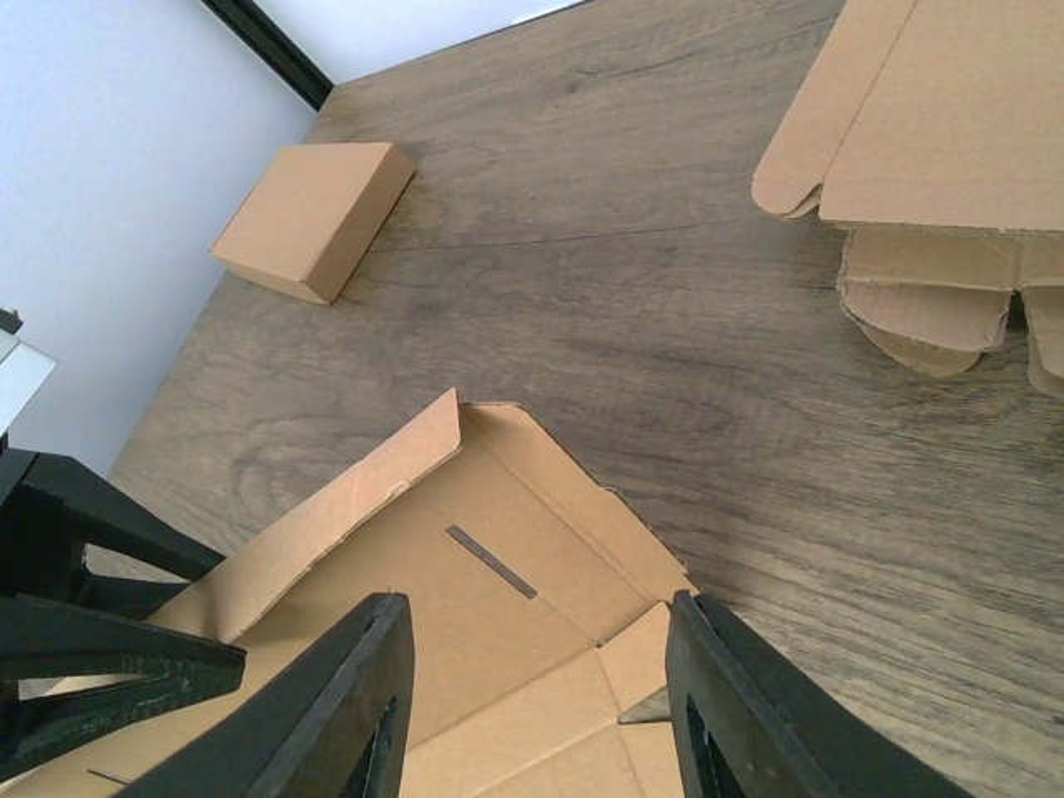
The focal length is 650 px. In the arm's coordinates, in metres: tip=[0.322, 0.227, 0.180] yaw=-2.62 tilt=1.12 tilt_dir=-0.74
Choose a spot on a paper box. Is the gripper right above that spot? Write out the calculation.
Paper box: at (918, 132)
Where the gripper would land: (809, 740)
Gap right in the picture ≈ 0.098 m
Gap up in the picture ≈ 0.208 m
Picture right, in the arm's axes = (cos(yaw), sin(yaw)) = (cos(-2.62), sin(-2.62)) = (-0.867, -0.498)
Picture up, in the arm's axes = (-sin(yaw), cos(yaw)) = (0.498, -0.867)
Move = gap right * picture right + gap up * picture up = 0.098 * (-0.867, -0.498) + 0.208 * (0.498, -0.867) = (0.019, -0.229) m
Goal = tip + move = (0.322, 0.227) + (0.019, -0.229) = (0.341, -0.002) m
Distance to move = sqrt(0.019^2 + (-0.229)^2) = 0.230 m
Lined up (within 0.02 m)? 0.230 >= 0.02, so no
